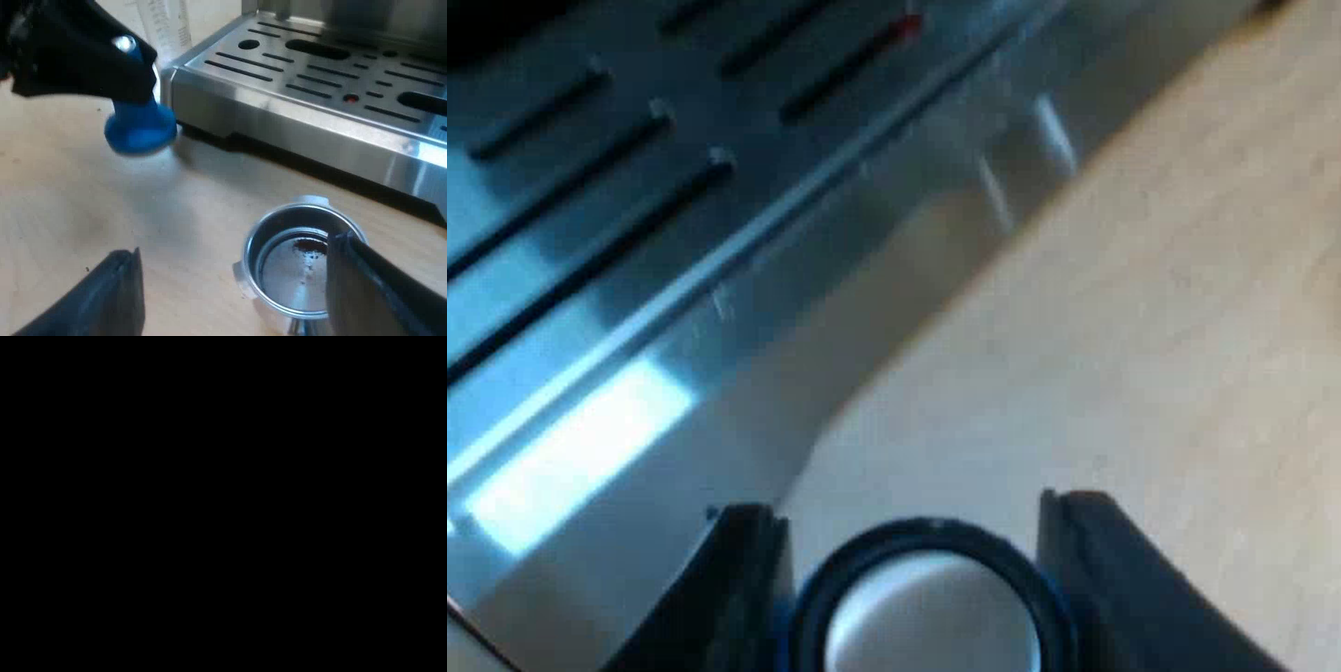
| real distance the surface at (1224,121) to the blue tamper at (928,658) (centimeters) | 21 |
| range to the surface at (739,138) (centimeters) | 19 |
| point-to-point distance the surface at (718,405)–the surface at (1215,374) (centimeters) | 11 |
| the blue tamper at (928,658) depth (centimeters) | 9 |
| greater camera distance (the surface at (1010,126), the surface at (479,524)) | surface at (1010,126) |
